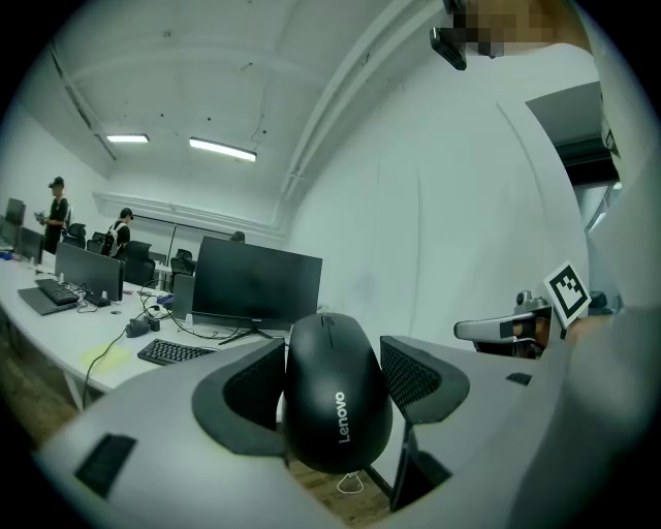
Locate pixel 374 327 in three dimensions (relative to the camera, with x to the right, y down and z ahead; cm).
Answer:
(21.8, 32.4, 74.9)

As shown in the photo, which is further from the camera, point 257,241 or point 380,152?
point 257,241

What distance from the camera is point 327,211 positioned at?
168.4 cm

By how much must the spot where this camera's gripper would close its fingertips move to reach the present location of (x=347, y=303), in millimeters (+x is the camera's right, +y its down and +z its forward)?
(96, 208, 897)

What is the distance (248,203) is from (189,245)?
1599 millimetres

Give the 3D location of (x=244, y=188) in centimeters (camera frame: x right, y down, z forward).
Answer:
(-188.3, -162.2, 291.4)

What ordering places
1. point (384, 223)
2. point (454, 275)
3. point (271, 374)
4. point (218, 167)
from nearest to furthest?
point (271, 374)
point (454, 275)
point (384, 223)
point (218, 167)

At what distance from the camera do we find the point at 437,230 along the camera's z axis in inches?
21.63

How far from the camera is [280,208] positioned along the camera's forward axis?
326.4 cm

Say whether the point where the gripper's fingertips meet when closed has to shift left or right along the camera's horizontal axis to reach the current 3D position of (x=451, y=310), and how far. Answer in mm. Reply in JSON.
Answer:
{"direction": "right", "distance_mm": 403}

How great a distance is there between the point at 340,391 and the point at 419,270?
25.30 inches

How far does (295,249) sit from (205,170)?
266.1 centimetres

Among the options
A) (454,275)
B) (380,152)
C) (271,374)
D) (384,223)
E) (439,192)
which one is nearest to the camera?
(271,374)

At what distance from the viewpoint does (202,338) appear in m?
0.534

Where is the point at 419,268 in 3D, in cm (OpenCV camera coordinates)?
(36.6, 1.8, 59.8)

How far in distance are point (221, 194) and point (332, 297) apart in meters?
3.245

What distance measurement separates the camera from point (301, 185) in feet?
9.887

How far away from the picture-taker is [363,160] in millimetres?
1198

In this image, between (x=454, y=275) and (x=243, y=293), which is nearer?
(x=454, y=275)

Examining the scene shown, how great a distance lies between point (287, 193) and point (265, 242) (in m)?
1.192

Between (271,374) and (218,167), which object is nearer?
(271,374)

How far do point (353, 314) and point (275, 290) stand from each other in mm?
488

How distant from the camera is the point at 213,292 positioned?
1.926 ft

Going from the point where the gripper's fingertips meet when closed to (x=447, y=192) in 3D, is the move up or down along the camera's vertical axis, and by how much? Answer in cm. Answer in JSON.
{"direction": "up", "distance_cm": 34.6}

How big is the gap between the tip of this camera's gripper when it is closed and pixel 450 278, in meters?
0.550

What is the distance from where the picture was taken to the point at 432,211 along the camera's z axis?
0.581 metres

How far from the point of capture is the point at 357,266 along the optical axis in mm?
995
